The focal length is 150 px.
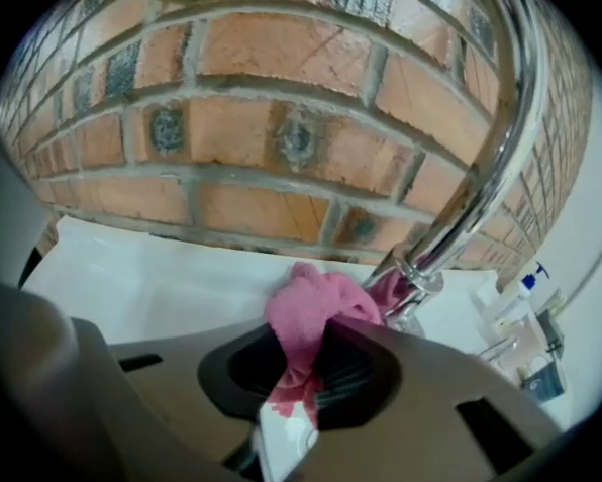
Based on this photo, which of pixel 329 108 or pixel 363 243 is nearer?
pixel 329 108

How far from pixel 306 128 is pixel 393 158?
7.1 centimetres

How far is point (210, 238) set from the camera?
0.14 m

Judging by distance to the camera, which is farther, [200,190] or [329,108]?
[200,190]

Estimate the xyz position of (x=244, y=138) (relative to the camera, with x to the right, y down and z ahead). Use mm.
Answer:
(-39, -70, 89)

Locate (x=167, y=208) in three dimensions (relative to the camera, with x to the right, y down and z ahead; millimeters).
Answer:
(-130, -30, 118)

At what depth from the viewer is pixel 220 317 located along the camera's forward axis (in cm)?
12.5

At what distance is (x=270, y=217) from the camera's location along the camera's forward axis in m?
0.13

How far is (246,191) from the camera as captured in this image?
0.377 feet

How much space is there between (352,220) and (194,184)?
0.14 meters

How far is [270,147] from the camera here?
3.71 inches

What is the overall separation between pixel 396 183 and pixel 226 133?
0.14 meters

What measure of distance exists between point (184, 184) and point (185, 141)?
3.5cm

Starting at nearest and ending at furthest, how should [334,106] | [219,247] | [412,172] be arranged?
[334,106], [412,172], [219,247]

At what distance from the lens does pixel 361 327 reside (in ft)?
0.24

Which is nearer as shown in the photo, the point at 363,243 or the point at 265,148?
the point at 265,148

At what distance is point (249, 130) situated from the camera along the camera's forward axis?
0.282 ft

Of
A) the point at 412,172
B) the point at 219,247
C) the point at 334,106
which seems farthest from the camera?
the point at 219,247

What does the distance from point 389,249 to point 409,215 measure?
47 mm

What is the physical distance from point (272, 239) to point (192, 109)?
127 millimetres

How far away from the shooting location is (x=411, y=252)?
0.08 m

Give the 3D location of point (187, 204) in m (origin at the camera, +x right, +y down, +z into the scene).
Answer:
(-0.103, -0.032, 0.118)

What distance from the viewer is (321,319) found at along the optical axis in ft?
0.28
